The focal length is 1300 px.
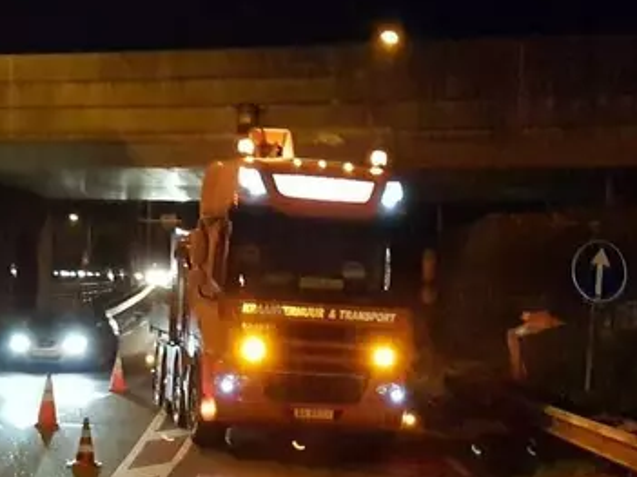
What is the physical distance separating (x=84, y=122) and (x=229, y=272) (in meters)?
16.3

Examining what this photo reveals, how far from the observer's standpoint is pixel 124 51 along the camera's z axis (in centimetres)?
3113

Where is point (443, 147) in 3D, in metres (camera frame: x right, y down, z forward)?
(2.89, -2.10, 30.05)

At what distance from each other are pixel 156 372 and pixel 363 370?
8788 mm

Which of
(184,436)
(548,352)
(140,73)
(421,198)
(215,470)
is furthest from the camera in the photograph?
(421,198)

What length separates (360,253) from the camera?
16398 millimetres

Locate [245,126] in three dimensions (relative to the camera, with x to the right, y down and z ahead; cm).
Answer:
(-165, -256, 2948)

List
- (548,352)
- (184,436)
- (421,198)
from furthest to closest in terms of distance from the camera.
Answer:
(421,198) > (548,352) > (184,436)

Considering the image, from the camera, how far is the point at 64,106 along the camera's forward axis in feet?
103

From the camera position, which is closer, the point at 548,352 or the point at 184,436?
the point at 184,436

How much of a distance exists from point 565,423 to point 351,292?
3046mm

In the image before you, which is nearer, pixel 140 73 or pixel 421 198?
pixel 140 73

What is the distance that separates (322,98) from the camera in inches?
1195

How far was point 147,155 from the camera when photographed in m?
32.3

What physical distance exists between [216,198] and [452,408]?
8.11m

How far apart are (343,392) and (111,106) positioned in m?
17.0

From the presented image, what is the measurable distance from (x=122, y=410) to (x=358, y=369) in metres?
7.21

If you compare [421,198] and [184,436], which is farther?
[421,198]

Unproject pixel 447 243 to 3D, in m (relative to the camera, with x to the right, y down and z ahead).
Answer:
(4.31, 0.18, 43.52)

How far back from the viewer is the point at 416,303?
16282 mm

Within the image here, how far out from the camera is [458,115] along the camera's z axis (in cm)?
2984

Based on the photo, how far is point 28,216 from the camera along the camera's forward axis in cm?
4632

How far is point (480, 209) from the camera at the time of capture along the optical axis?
48.3 meters
